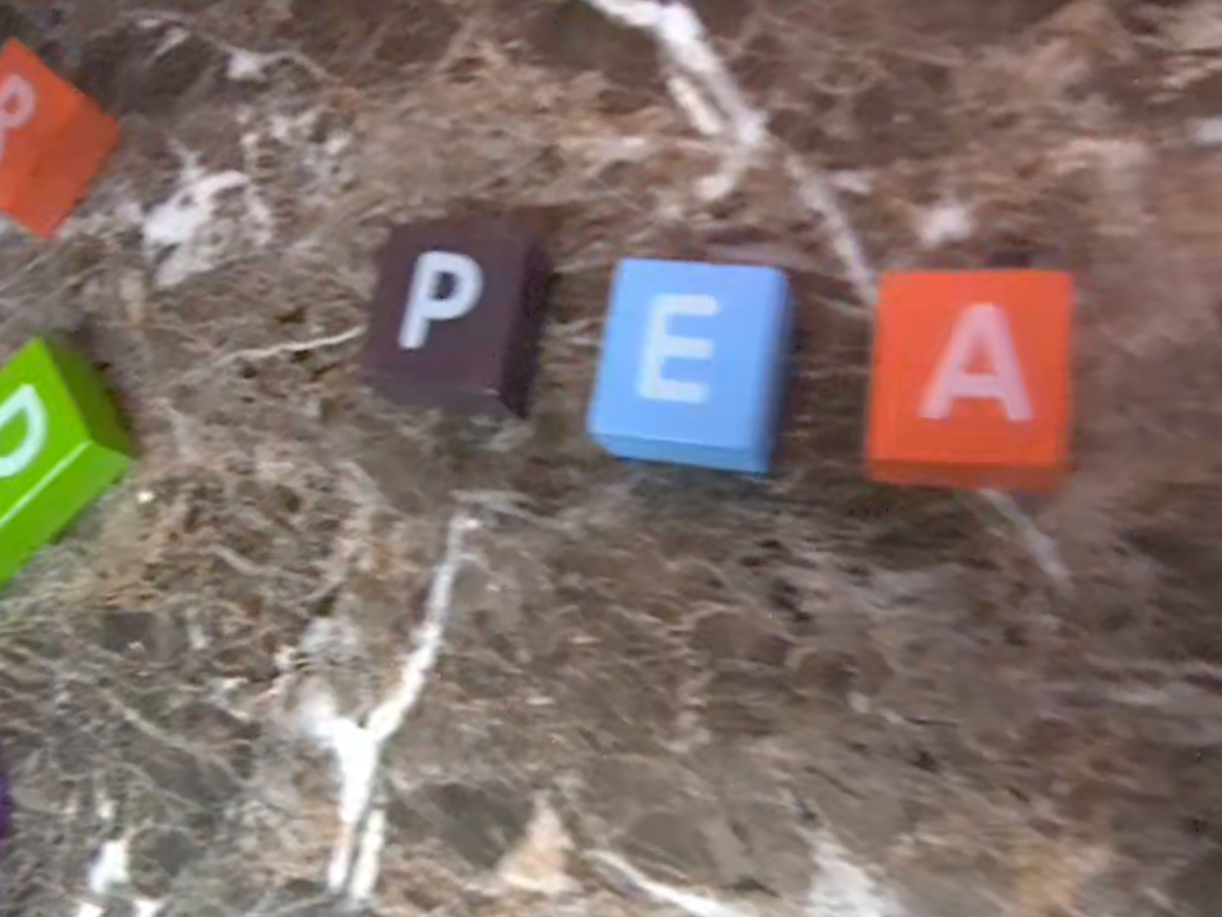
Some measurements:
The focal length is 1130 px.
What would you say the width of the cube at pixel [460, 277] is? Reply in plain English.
The cube at pixel [460, 277]: about 1.3 inches.
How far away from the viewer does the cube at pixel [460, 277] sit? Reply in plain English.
Close to 8.3 inches.
